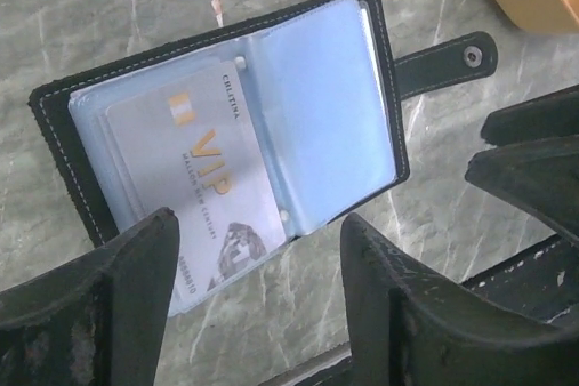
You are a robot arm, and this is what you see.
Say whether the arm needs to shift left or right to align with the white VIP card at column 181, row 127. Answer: To center on the white VIP card at column 181, row 127, the arm must translate left.
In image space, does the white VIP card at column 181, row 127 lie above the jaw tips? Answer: Yes.
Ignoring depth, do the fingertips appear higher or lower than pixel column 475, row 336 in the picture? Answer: In the picture, the fingertips appear higher than pixel column 475, row 336.
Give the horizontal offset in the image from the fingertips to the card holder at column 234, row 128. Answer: The arm's lateral step to align the jaws with the card holder is 0.012 m left.
